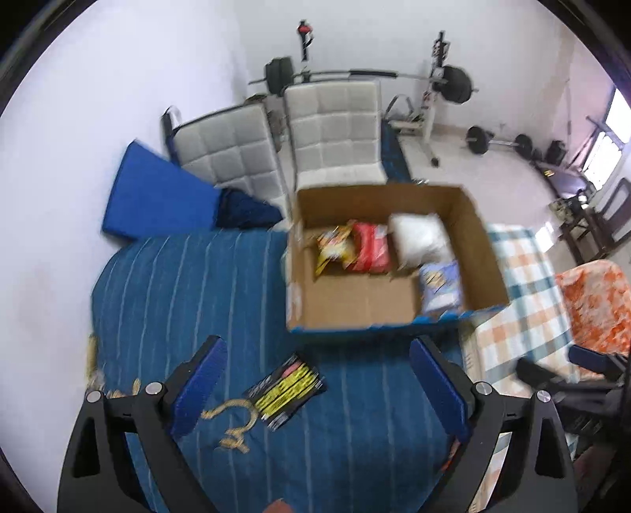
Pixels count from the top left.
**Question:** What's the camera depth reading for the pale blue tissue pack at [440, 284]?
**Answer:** 36.9 cm

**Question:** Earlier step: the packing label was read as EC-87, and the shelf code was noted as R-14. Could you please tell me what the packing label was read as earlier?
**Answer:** EC-87

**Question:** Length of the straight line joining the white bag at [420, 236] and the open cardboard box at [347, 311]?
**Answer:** 18.8 cm

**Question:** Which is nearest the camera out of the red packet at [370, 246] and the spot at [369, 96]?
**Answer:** the red packet at [370, 246]

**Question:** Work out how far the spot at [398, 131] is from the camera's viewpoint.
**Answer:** 188.5 cm

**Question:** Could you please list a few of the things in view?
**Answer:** Packets, gripper jaws, striped blue cloth, chairs

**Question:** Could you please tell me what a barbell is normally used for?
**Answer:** It is normally lifted for strength training.

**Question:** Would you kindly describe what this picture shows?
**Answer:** Robot grippers reach over a blue striped surface with an open box of packets, and there is exercise equipment in the background.

